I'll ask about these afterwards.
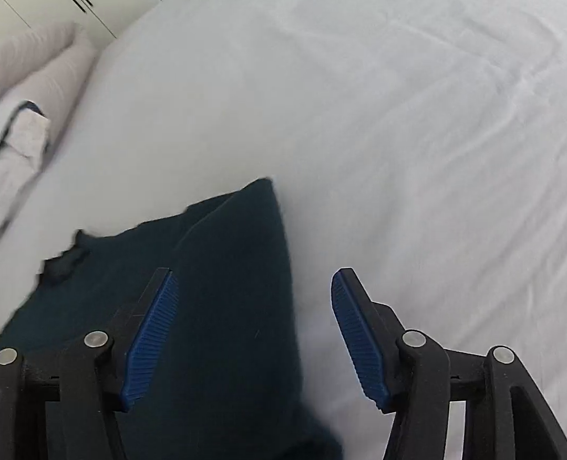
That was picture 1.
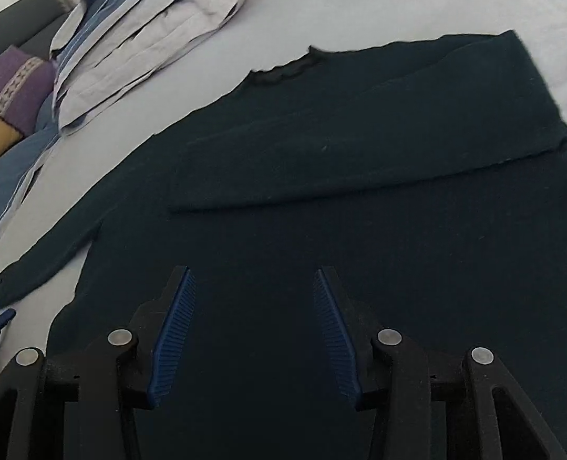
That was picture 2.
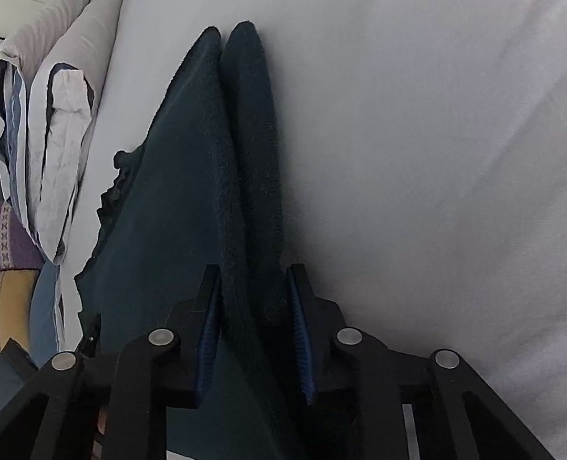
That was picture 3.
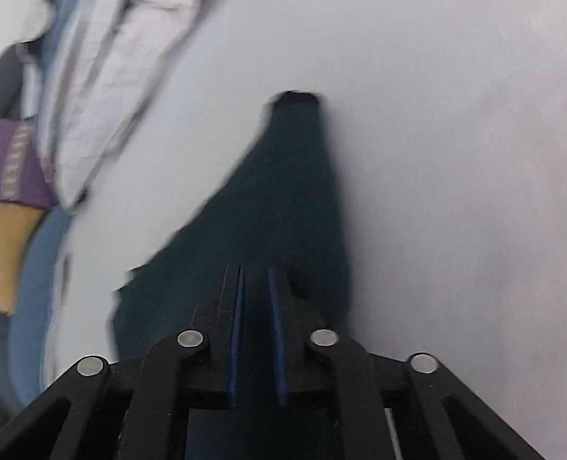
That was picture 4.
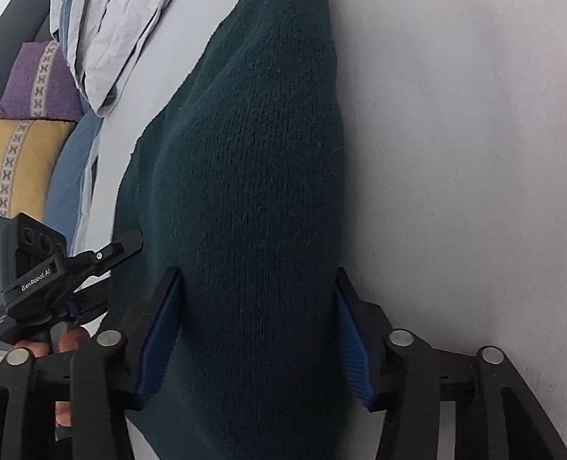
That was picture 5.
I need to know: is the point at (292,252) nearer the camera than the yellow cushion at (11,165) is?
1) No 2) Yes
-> 2)
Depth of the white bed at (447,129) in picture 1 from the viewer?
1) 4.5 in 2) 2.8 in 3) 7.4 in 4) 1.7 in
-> 3)
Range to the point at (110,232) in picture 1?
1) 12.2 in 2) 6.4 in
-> 1)
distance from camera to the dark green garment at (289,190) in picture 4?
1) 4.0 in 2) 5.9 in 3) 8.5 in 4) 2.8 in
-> 2)
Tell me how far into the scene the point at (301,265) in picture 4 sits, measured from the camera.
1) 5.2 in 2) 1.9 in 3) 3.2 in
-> 1)
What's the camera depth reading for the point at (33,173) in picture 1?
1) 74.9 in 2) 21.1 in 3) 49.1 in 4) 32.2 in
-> 2)
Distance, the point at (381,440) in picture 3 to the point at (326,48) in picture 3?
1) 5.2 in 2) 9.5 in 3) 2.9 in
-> 1)
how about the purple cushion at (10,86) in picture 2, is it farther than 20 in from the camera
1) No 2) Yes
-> 2)
